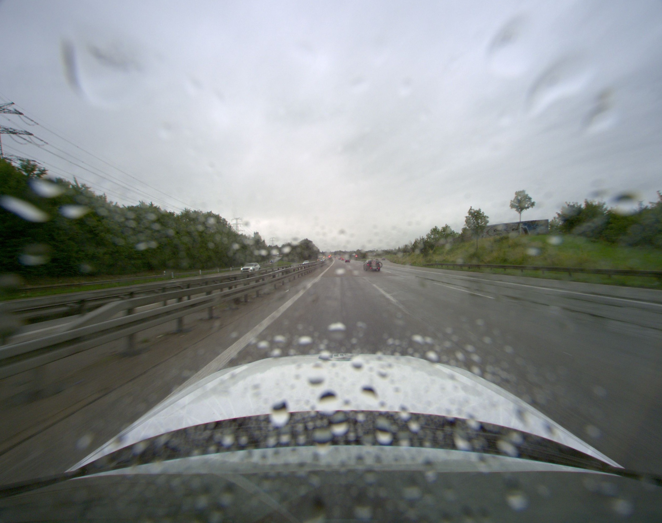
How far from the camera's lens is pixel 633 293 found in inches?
363

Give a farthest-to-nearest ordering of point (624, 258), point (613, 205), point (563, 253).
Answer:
1. point (613, 205)
2. point (563, 253)
3. point (624, 258)

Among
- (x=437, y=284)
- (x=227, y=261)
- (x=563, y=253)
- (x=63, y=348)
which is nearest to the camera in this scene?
(x=63, y=348)

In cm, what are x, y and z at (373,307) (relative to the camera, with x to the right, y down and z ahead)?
(113, 140, 744)

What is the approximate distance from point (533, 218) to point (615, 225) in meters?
12.9

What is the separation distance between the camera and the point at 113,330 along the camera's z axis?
143 inches

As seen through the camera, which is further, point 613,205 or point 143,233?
point 143,233

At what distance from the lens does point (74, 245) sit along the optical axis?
1021 inches

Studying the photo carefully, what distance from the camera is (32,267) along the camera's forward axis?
2255 centimetres

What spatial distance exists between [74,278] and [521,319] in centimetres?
3852

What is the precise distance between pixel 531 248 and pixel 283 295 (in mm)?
26437

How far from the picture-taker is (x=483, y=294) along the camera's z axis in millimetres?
9500

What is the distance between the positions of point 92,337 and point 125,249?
37.9 metres

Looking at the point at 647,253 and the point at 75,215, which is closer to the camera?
the point at 647,253

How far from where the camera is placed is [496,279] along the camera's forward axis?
1519 centimetres

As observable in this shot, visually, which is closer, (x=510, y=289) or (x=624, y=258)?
(x=510, y=289)

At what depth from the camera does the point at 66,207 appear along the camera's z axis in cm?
2825

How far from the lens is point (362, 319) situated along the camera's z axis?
5.92 meters

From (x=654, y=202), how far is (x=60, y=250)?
5881cm

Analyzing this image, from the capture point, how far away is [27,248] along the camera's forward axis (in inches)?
873

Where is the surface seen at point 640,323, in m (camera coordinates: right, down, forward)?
(6.48, 1.34, 5.26)

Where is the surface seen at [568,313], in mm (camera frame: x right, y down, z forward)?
(5803, 1318, 6163)

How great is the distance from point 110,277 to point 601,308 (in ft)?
141
